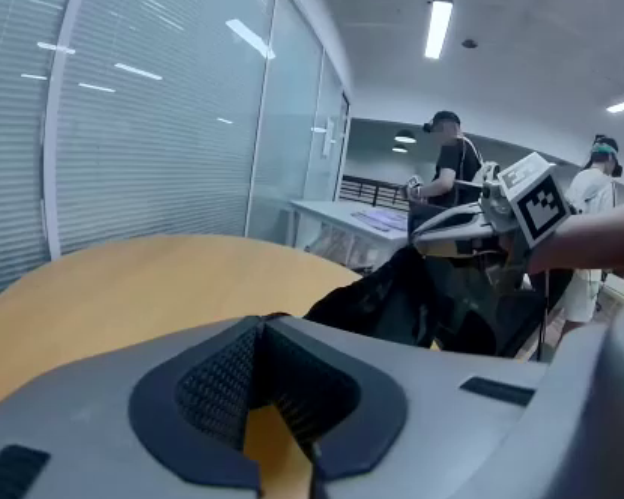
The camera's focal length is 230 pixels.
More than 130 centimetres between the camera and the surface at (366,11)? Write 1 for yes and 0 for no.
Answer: 1
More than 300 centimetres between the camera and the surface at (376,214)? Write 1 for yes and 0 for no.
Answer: 0
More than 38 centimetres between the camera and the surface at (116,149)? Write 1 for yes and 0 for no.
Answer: 1
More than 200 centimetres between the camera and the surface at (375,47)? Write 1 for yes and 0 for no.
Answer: 1
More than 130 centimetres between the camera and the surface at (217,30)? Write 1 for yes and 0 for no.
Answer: 0
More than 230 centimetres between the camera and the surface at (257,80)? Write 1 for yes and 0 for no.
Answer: 0
